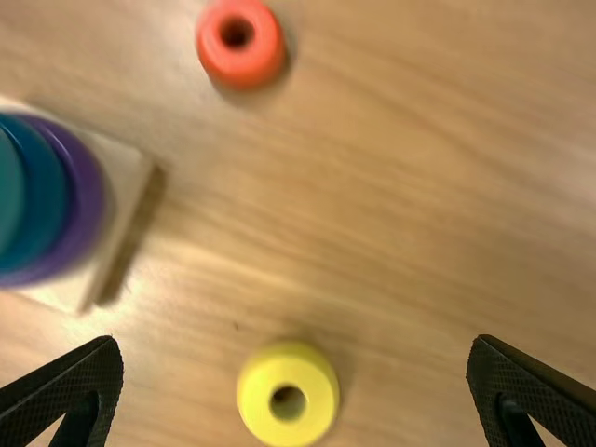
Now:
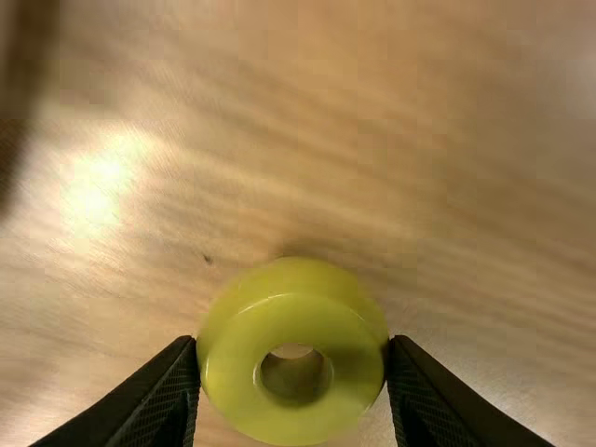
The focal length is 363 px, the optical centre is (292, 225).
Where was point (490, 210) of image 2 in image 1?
[412, 293]
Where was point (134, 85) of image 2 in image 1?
[199, 224]
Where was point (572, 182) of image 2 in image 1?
[460, 274]
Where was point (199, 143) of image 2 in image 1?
[234, 256]
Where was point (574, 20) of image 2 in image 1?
[441, 186]
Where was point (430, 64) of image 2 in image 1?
[364, 210]
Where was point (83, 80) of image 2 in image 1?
[171, 222]
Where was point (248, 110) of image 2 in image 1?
[262, 237]
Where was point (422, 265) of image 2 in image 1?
[372, 330]
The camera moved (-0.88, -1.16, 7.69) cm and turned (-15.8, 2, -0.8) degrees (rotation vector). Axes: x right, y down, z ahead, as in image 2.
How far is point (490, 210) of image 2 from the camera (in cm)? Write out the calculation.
Same point in image 1: (412, 293)
Lens distortion: small
Corrected for the turn = (412, 293) rotated by (15.8, -2, 0.8) degrees = (396, 193)
Disparity in x = 396 - 490 = -94 px
Pixels from centre = 396 - 292 = 104 px
Depth = (focal length · move right - pixels from centre · move ahead) / disparity = (363 · (-0.88) - 104 · 7.69) / (-94) = (-319.44 - 799.76) / (-94) = -1119.2 / (-94) = 11.9 cm
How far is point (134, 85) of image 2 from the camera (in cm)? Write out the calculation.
Same point in image 1: (199, 224)
Lens distortion: small
Corrected for the turn = (199, 224) rotated by (15.8, -2, 0.8) degrees = (182, 119)
Disparity in x = 182 - 134 = 48 px
Pixels from centre = 182 - 292 = -110 px
Depth = (focal length · move right - pixels from centre · move ahead) / disparity = (363 · (-0.88) - (-110) · 7.69) / 48 = (-319.44 - (-845.9)) / 48 = 526.46 / 48 = 11.0 cm
